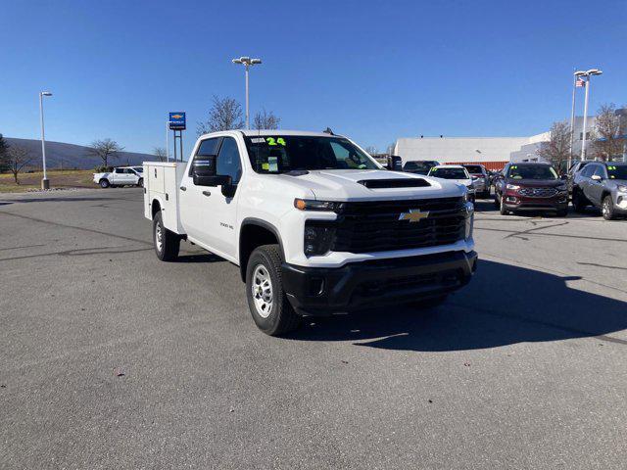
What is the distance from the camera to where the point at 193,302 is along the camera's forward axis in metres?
6.10

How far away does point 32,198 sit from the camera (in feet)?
92.8

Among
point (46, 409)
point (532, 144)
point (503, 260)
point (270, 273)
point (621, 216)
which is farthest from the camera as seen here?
point (532, 144)

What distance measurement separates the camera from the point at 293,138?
6023 millimetres

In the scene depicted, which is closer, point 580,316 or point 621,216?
point 580,316

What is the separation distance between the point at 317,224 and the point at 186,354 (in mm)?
1629

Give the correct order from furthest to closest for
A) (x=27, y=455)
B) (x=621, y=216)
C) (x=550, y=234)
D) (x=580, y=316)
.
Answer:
(x=621, y=216) > (x=550, y=234) > (x=580, y=316) > (x=27, y=455)

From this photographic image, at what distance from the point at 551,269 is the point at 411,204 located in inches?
173

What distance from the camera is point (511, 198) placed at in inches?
596

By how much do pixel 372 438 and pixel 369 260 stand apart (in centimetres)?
150

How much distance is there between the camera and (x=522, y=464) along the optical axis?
9.29 feet

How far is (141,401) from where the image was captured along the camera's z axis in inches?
140

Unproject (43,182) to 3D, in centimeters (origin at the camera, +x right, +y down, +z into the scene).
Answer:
(-2138, -415, 4034)

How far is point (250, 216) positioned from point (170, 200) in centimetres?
302

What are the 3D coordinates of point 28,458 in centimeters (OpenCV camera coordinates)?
(-161, 127, 288)

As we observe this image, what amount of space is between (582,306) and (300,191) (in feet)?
12.1

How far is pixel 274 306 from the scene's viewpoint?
459 centimetres

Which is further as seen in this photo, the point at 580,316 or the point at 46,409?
the point at 580,316

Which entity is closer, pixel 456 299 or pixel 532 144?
pixel 456 299

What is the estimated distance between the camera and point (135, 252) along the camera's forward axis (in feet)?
31.2

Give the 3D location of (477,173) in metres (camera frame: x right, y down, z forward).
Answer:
(7.62, -2.84, 23.64)

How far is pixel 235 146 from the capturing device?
588cm

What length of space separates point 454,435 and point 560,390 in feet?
3.71
